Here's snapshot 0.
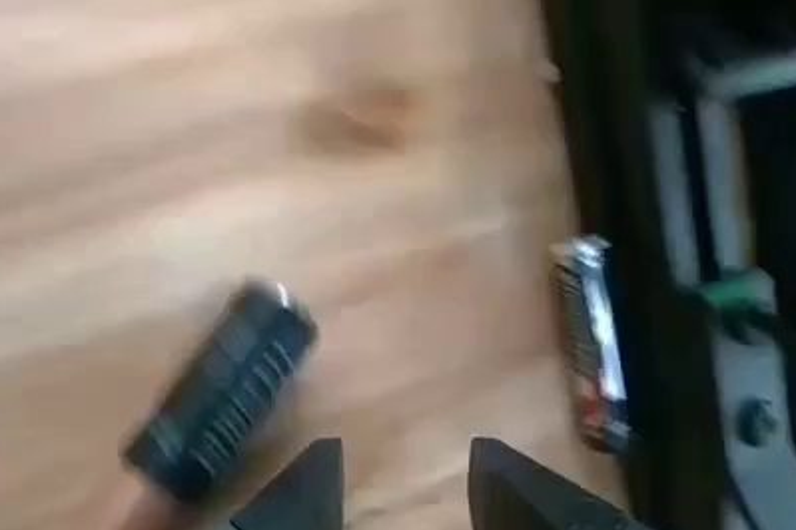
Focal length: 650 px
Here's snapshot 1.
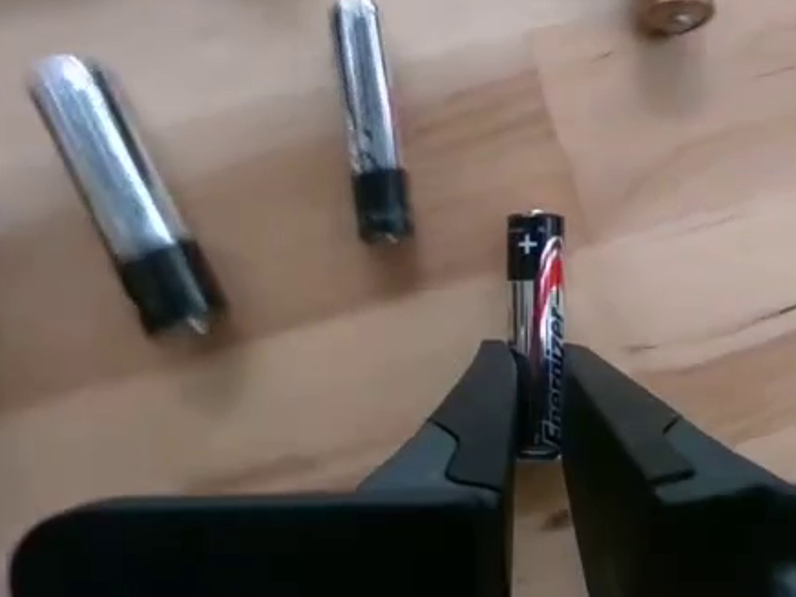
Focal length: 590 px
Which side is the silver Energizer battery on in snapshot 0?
Right
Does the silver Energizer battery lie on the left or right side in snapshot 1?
Right
